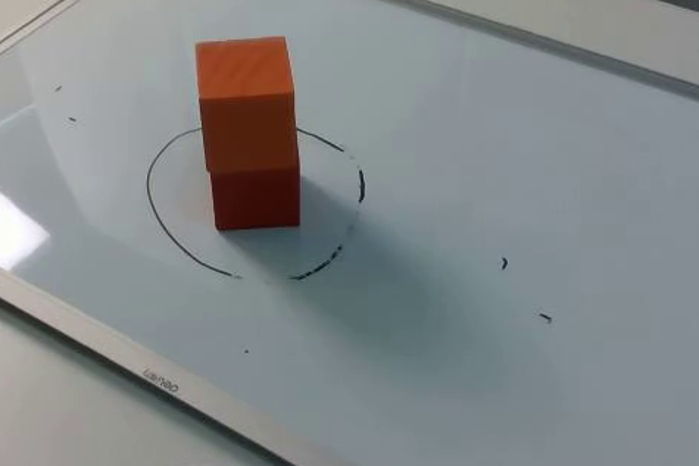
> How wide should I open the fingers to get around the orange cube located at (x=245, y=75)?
Maybe 48 mm.
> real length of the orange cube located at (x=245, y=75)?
That's around 106 mm.
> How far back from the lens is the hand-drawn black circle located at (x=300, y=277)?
Roughly 501 mm.
